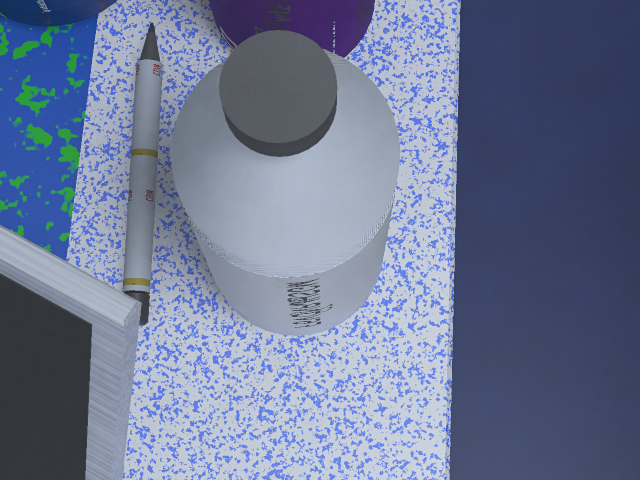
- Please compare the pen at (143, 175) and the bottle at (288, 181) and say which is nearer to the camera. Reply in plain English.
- It's the bottle.
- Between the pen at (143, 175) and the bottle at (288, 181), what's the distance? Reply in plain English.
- Straight line: 7.0 inches.
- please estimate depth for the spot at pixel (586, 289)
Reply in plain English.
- Roughly 54.7 inches from the viewpoint.
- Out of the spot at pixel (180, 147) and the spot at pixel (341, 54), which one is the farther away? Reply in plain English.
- It would be the spot at pixel (341, 54).
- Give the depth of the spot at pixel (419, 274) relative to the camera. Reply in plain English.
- The camera is 22.0 inches from the spot at pixel (419, 274).
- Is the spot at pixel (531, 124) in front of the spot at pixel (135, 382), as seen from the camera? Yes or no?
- no
